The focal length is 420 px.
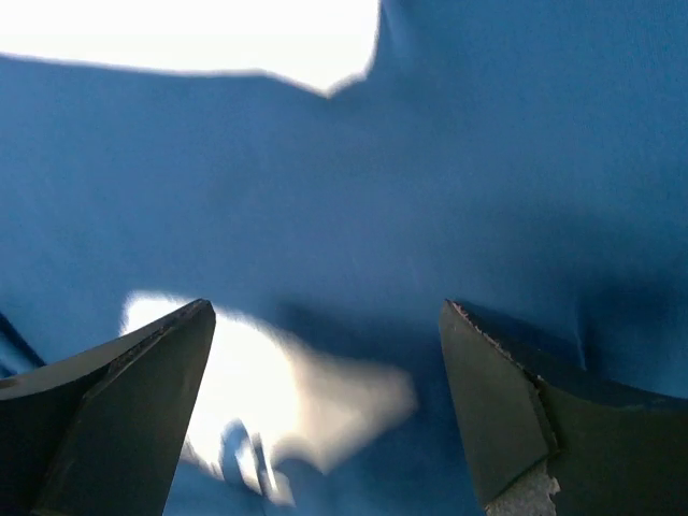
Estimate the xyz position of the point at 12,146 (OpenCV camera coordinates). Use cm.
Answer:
(-20.5, -7.3, 25.7)

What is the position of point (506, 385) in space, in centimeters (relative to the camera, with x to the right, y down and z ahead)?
(3.5, 2.6, 9.1)

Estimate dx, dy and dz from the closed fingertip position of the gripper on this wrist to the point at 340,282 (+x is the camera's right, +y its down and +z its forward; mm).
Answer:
(5, -9, 23)

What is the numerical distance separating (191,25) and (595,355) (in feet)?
0.715

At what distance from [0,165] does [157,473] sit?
26.0 cm

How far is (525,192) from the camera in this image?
142mm

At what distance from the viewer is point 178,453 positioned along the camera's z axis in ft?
0.395

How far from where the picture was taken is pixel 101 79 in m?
0.221

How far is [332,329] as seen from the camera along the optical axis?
0.175m

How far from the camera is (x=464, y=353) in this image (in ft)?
0.399

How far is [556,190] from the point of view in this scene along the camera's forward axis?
0.452 ft

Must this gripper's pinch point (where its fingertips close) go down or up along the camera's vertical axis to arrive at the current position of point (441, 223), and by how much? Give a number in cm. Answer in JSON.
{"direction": "up", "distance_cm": 3.2}

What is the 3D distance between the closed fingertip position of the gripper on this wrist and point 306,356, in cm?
4.1

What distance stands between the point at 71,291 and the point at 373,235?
18.9cm

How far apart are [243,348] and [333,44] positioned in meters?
0.136

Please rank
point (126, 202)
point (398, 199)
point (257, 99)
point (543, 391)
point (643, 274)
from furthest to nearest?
point (126, 202) → point (257, 99) → point (398, 199) → point (643, 274) → point (543, 391)

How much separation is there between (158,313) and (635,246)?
207 millimetres

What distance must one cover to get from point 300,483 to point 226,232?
0.387 feet

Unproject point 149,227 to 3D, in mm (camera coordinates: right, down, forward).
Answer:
(-100, -19, 215)

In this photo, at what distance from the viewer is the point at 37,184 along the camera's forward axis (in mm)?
250

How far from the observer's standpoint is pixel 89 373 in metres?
0.081

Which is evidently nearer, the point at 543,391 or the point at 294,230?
the point at 543,391

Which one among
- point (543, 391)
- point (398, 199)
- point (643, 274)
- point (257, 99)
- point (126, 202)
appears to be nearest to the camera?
point (543, 391)

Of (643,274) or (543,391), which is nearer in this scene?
(543,391)

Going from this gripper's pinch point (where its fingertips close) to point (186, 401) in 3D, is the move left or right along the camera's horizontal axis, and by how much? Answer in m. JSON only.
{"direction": "left", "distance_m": 0.041}

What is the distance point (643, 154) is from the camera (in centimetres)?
12.7
